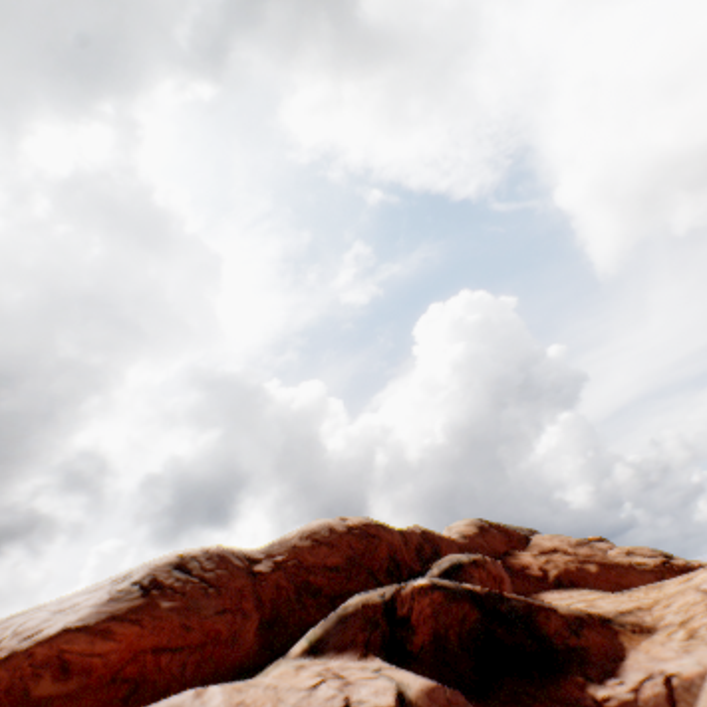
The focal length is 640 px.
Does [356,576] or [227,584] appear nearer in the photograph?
[227,584]

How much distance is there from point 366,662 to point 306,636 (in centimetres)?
269

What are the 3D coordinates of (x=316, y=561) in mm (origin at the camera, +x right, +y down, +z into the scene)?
(-1454, 9179, 27344)

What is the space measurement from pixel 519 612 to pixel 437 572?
4013 mm

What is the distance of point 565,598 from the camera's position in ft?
99.9

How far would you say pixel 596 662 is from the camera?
21.3 m

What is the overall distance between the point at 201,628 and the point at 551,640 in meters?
12.5

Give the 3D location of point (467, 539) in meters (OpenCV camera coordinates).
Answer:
(6.51, 10.92, 35.70)

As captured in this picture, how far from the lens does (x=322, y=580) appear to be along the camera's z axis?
26901 millimetres

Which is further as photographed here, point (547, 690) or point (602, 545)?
point (602, 545)

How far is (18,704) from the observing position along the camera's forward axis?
2065 cm

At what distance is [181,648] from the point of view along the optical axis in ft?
74.8

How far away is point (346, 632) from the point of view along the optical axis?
2193 cm

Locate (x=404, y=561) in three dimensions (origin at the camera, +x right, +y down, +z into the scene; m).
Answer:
(2.43, 9.94, 29.43)

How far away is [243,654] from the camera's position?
2428 cm

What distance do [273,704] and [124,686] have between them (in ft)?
23.3

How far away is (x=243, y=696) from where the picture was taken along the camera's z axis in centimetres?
1767

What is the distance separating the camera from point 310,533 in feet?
95.0

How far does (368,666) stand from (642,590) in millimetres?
15240

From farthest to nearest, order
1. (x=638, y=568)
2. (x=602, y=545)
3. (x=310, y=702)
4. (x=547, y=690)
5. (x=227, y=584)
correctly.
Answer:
(x=602, y=545) → (x=638, y=568) → (x=227, y=584) → (x=547, y=690) → (x=310, y=702)

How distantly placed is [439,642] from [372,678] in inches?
166

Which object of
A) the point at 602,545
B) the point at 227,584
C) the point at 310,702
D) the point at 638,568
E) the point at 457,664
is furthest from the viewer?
the point at 602,545

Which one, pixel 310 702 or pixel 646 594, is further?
pixel 646 594
